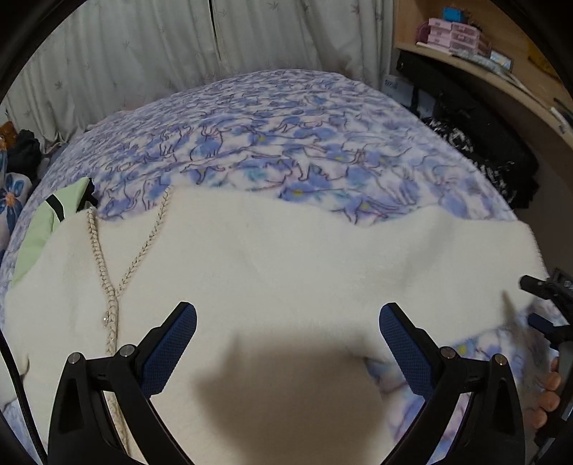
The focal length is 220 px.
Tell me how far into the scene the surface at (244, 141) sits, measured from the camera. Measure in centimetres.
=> 40.4 cm
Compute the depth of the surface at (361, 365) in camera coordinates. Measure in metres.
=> 0.166 m
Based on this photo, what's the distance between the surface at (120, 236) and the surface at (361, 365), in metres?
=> 0.359 m
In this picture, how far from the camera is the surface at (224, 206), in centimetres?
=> 28.3 cm
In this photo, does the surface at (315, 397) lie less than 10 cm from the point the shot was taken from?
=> No
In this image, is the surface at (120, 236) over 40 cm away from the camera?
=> No
